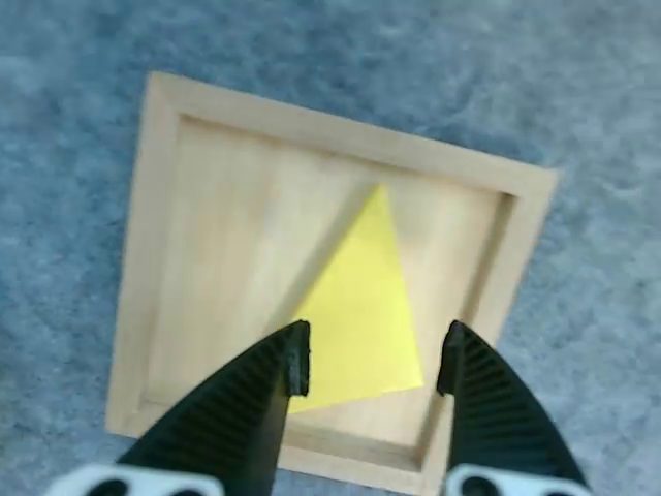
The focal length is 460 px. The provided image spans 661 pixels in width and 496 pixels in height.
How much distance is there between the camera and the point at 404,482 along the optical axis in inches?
6.51

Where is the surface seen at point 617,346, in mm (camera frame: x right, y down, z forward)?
(94, 33, 160)

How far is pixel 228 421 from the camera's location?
0.086 metres

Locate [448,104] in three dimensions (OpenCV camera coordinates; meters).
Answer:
(0.032, -0.044, 0.142)

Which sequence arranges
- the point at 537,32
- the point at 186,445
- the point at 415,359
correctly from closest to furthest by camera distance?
the point at 186,445 < the point at 537,32 < the point at 415,359

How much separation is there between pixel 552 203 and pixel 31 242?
0.172 meters

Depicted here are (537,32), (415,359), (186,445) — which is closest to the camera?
(186,445)

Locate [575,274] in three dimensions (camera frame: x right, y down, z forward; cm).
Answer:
(7.7, 0.8, 15.4)

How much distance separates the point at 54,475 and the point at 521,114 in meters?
0.213

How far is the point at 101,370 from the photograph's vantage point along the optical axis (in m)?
0.168

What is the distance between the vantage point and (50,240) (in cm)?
15.7

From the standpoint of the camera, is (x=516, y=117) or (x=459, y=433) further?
(x=516, y=117)

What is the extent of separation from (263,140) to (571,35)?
9.6 cm

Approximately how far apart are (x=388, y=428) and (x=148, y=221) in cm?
10.9

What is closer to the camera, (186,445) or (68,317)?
(186,445)

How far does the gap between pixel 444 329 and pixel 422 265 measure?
0.024 meters

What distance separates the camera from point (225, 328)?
16.1 centimetres

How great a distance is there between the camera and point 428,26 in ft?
0.451

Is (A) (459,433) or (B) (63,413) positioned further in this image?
(B) (63,413)

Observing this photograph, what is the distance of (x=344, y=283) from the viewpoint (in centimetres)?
15.2

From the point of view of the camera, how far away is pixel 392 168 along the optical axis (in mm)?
146

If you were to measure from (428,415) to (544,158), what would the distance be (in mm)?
96

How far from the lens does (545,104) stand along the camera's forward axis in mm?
141
